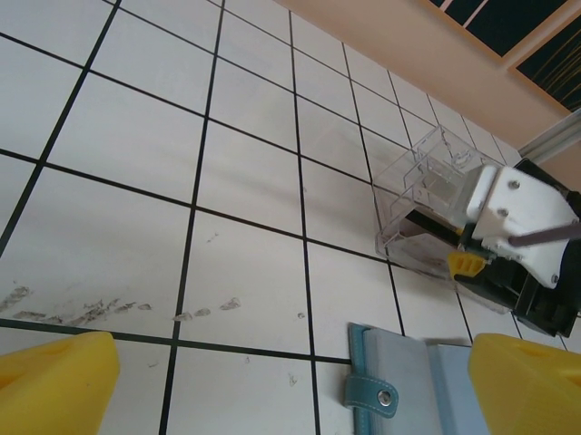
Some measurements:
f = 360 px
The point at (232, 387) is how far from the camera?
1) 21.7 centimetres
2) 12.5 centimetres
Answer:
1
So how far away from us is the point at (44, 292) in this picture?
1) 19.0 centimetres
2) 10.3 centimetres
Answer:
1
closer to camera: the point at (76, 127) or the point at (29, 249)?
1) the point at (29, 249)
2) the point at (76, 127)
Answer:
1
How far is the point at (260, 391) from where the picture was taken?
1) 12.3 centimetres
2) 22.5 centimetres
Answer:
2
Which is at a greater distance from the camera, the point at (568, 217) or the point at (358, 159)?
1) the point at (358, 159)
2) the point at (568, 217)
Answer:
1
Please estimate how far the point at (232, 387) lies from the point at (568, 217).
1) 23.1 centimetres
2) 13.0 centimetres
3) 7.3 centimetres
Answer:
1
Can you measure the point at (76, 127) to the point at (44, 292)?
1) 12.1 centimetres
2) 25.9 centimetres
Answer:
1
